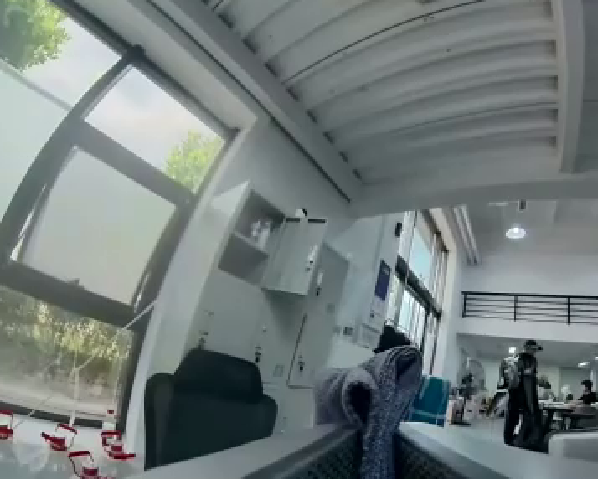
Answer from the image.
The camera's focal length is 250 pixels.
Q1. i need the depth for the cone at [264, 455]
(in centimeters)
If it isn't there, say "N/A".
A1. N/A

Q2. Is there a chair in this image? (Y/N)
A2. Y

